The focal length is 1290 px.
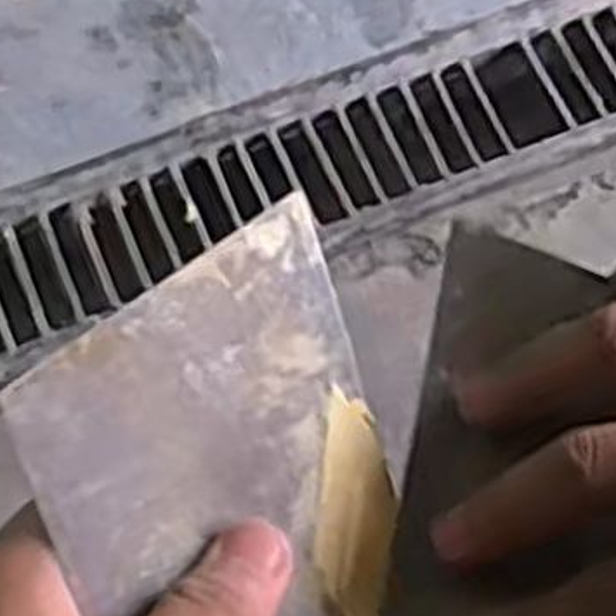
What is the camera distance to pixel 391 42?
1942 millimetres

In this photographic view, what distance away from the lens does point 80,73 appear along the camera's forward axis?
6.374 ft

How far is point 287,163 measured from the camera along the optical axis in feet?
6.049

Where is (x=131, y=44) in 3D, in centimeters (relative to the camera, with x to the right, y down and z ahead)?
(-26.5, -39.5, 196.3)

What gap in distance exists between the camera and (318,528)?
1.085 ft

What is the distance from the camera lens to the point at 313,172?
1.839 m

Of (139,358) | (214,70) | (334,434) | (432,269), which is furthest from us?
(214,70)

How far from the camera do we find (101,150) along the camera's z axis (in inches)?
74.65

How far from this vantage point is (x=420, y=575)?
350 mm

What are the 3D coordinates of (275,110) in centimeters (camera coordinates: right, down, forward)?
(-4.8, -28.9, 190.3)

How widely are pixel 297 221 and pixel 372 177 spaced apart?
1511 millimetres

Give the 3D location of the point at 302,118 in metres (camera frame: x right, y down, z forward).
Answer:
(-0.007, -0.274, 1.886)

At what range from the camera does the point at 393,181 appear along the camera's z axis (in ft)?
6.004

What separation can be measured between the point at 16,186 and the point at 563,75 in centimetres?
82.4

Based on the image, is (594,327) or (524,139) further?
(524,139)

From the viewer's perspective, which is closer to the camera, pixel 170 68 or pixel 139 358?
pixel 139 358

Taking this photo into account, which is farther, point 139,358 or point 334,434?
point 334,434

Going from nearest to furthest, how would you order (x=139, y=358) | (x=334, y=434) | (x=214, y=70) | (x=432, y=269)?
(x=139, y=358) < (x=334, y=434) < (x=432, y=269) < (x=214, y=70)

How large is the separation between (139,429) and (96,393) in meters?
0.014

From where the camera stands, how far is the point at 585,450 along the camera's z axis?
30.3cm

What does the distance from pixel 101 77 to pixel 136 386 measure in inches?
67.17

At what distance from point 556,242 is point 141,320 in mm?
1496

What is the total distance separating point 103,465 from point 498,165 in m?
1.583
